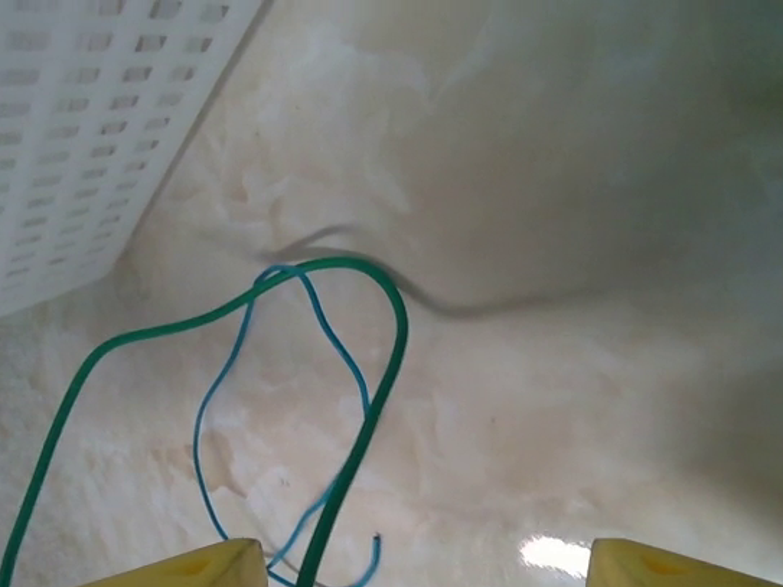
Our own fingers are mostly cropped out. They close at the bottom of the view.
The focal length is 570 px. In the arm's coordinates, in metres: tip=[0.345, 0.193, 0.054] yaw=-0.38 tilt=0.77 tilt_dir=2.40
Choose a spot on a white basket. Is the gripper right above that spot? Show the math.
White basket: pixel (85, 93)
Spot straight below the gripper: (557, 483)
Gap right in the picture ≈ -0.102 m
Gap up in the picture ≈ 0.088 m
Picture right, in the arm's axes = (cos(yaw), sin(yaw)) = (cos(-0.38), sin(-0.38)) = (0.929, -0.371)
Picture up, in the arm's axes = (-sin(yaw), cos(yaw)) = (0.371, 0.929)
Move = gap right × picture right + gap up × picture up = -0.102 × (0.929, -0.371) + 0.088 × (0.371, 0.929) = (-0.062, 0.120) m
Goal = tip + move = (0.345, 0.193) + (-0.062, 0.120) = (0.283, 0.313) m
Length of the move = √((-0.062)² + 0.120²) = 0.135 m
Lined up (within 0.02 m)? 0.135 ≥ 0.02, so no
